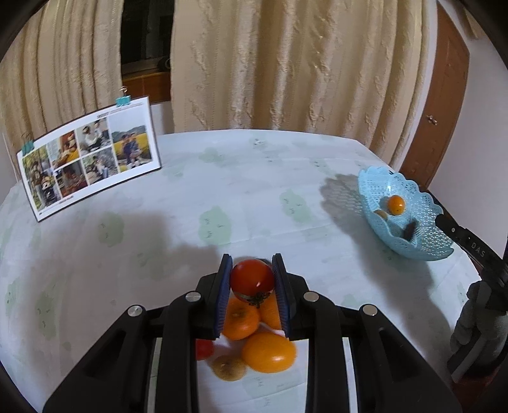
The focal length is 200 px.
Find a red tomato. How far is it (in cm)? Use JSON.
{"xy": [251, 277], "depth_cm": 10.3}
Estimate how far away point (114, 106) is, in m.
0.236
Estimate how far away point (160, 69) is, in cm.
50.0
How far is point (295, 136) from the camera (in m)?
0.462
